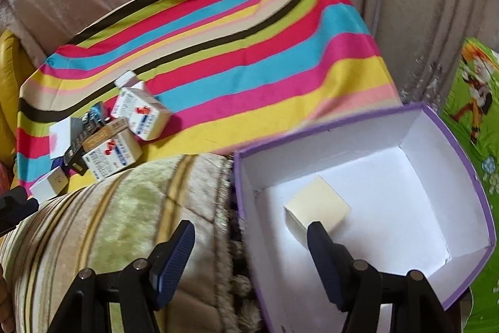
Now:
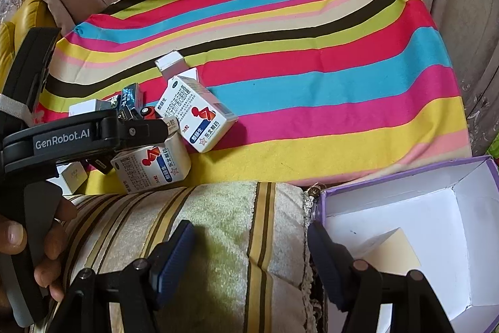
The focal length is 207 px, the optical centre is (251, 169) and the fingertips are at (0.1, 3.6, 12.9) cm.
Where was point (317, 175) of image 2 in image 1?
[234, 143]
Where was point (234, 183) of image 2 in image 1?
[167, 157]
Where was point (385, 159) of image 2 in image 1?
[296, 120]
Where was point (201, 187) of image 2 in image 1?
[144, 162]
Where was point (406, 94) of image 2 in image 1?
[317, 66]
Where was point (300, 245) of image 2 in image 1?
[213, 191]
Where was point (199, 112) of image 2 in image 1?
[140, 110]
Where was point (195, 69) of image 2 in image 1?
[142, 82]
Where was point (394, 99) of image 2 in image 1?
[307, 72]
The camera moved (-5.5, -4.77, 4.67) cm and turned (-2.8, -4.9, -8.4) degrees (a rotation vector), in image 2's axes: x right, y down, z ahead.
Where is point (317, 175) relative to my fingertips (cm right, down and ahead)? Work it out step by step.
In image 1: (234, 143)
Lens distortion: small
Corrected for the turn = (234, 143) rotated by (2.8, 4.9, 8.4) degrees = (256, 132)
Shift in x = 256 − 317 = -61 px
Pixels from centre = 256 − 251 = 5 px
Depth = (focal length × move right − pixels from centre × move ahead) ÷ shift = (207 × (-5.5) − 5 × 4.67) ÷ (-61) = (-1138.5 − 23.35) ÷ (-61) = -1161.85 ÷ (-61) = 19.0 cm
Right of the camera ≈ 6.3 cm
Down from the camera ≈ 0.6 cm
Offset = (right, down, depth) − fingertips = (6.3, 0.6, 19.0) − (0.1, 3.6, 12.9) = (6.2, -3.0, 6.1) cm
Between the fingers? no
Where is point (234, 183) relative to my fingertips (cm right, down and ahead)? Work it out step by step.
In image 1: (167, 157)
Lens distortion: small
Corrected for the turn = (167, 157) rotated by (2.8, 4.9, 8.4) degrees = (190, 137)
Shift in y = 137 − 183 = -46 px
Pixels from centre = 137 − 169 = -32 px
Depth = (focal length × move down − pixels from centre × move ahead) ÷ shift = (207 × (-4.77) − (-32) × 4.67) ÷ (-46) = (-987.39 − (-149.44)) ÷ (-46) = -837.95 ÷ (-46) = 18.2 cm
Right of the camera = (x − centre x) × depth ÷ focal length = (234 − 251) × 18.2 ÷ 207 = -1.5 cm
Down from the camera = (y − centre y) × depth ÷ focal length = (183 − 169) × 18.2 ÷ 207 = 1.2 cm
Offset = (right, down, depth) − fingertips = (-1.5, 1.2, 18.2) − (0.1, 3.6, 12.9) = (-1.6, -2.4, 5.3) cm
Between the fingers? no
